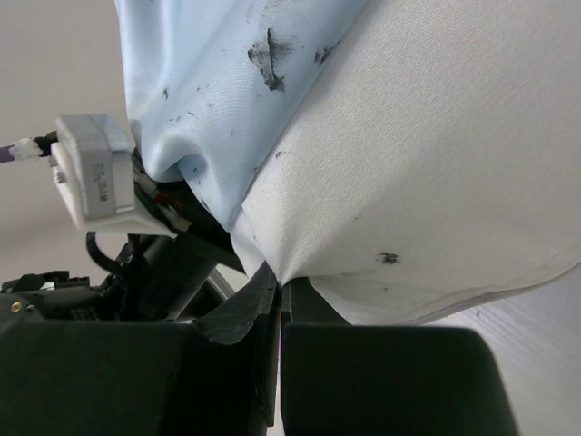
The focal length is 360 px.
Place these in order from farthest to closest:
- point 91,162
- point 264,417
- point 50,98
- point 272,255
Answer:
point 50,98
point 91,162
point 272,255
point 264,417

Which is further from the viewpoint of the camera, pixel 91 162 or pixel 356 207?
pixel 91 162

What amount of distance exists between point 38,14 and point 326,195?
0.688m

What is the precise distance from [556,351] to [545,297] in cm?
3.4

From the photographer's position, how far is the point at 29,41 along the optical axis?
0.561 meters

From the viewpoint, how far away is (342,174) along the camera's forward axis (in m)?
0.100

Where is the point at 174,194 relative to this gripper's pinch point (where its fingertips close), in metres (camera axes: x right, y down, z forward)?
(-0.066, -0.031, 0.058)

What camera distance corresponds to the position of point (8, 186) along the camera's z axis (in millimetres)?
630

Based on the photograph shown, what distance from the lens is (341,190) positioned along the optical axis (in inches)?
3.98

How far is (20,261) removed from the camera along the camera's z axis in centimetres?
68.8

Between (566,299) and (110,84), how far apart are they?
0.733 metres

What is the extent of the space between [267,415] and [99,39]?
2.376ft

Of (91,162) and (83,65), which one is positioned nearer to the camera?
(91,162)

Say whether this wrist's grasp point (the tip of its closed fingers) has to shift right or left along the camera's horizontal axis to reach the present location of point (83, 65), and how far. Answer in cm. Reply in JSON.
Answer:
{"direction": "left", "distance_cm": 37.1}

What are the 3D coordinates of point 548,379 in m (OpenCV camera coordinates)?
(0.161, 0.105, 0.227)

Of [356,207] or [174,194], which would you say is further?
[174,194]

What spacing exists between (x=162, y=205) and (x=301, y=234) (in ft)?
0.436

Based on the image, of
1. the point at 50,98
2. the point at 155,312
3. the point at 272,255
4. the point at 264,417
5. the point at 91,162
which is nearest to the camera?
the point at 264,417

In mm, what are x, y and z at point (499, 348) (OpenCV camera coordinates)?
(142, 94, 249)

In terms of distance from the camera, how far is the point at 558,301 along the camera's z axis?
22.0cm

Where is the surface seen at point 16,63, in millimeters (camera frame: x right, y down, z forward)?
(-450, -243, 563)

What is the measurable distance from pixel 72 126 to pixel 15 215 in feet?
2.103

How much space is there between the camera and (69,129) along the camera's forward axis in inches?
6.60

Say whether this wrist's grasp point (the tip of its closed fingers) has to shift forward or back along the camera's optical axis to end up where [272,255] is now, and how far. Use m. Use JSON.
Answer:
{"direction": "back", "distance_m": 0.039}

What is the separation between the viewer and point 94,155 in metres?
0.166

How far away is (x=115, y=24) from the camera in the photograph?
618 millimetres

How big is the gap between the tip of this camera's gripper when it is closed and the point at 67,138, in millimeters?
117
